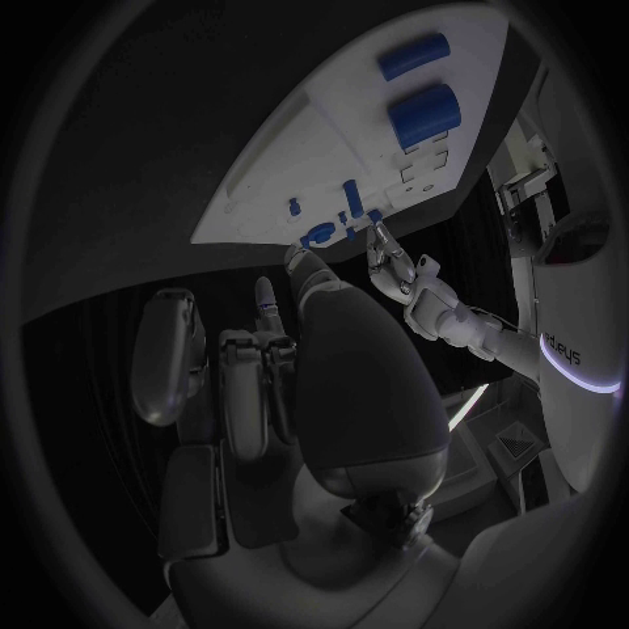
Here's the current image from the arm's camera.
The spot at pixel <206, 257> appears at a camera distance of 0.298 m.
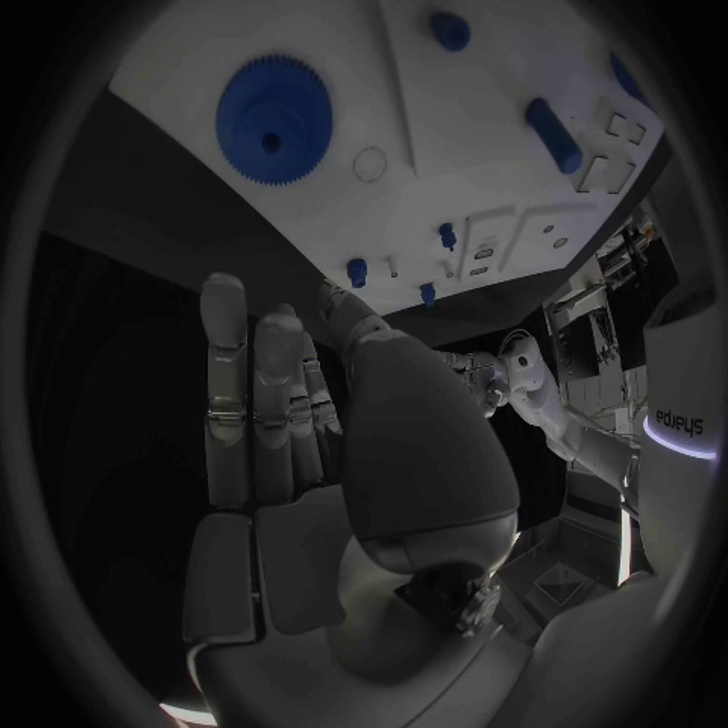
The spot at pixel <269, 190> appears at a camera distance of 0.115 m.
